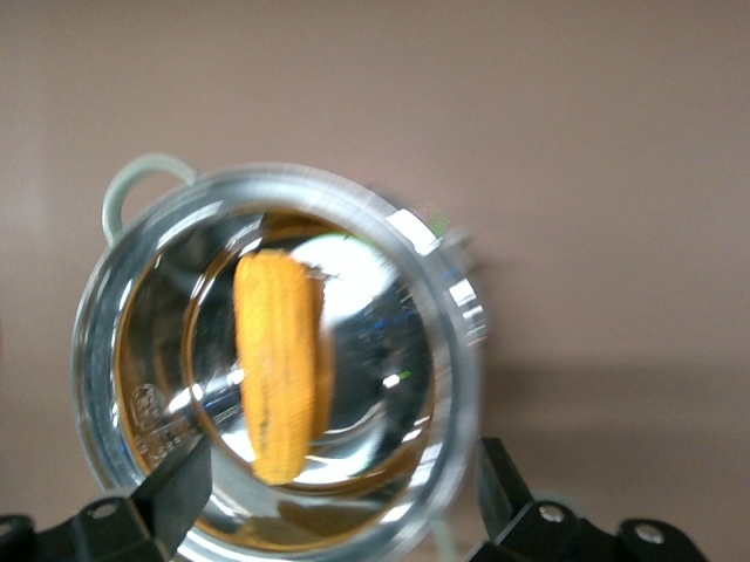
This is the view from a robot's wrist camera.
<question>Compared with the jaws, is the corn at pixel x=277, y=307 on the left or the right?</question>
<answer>Left</answer>
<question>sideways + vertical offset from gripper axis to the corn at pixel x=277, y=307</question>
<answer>Left: 5.1 centimetres, then up: 3.0 centimetres</answer>
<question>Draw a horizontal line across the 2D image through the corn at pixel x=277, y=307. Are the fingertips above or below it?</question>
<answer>Below</answer>
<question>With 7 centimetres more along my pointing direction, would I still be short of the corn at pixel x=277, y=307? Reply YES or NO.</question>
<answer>YES</answer>
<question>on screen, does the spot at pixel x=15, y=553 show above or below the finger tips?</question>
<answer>Below</answer>
